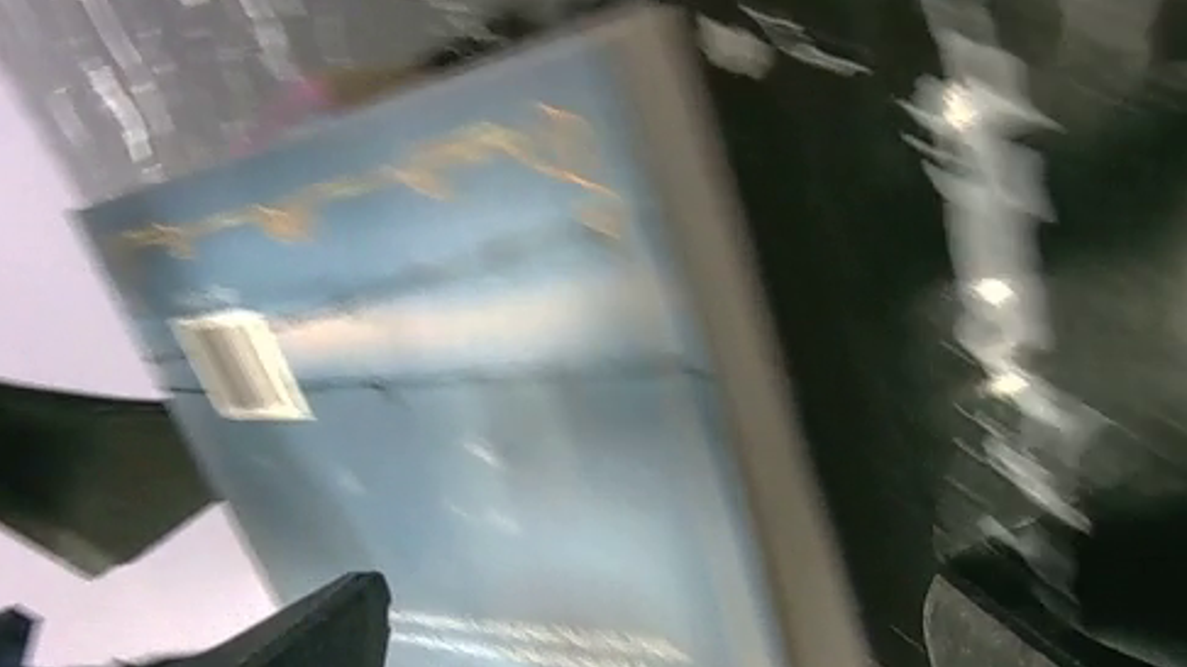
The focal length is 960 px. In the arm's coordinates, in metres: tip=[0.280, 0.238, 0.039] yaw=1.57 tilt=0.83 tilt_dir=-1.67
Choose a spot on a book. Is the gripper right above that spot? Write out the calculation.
Book: pixel (455, 333)
Where the gripper would land: (691, 566)
Error right in the image ~ -0.046 m
Error up in the image ~ 0.026 m
Image right, in the arm's axes = (cos(yaw), sin(yaw)) = (cos(1.57), sin(1.57)) = (0.001, 1.000)
Image up, in the arm's axes = (-sin(yaw), cos(yaw)) = (-1.000, 0.001)
Move = error right * image right + error up * image up = -0.046 * (0.001, 1.000) + 0.026 * (-1.000, 0.001) = (-0.026, -0.046) m
Goal = tip + move = (0.280, 0.238) + (-0.026, -0.046) = (0.254, 0.192) m
Distance to move = sqrt((-0.026)**2 + (-0.046)**2) = 0.053 m
Lined up (within 0.02 m)? 0.053 >= 0.02, so no
